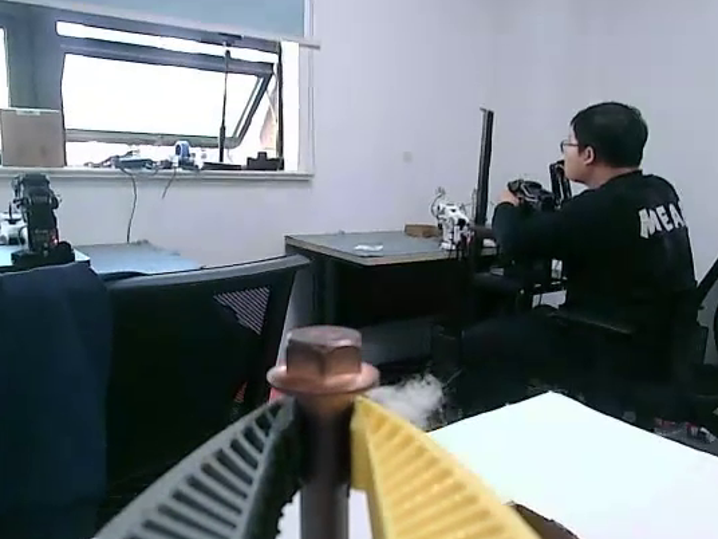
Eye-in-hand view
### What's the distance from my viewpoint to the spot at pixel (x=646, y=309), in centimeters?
148.5 cm

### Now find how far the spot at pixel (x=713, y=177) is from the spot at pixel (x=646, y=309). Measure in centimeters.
81.2 cm

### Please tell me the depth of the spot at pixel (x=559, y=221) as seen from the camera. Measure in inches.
61.7 in

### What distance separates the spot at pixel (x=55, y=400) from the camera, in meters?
0.467 m

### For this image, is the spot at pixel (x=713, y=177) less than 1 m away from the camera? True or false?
False

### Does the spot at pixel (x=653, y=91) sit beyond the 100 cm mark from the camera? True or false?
True

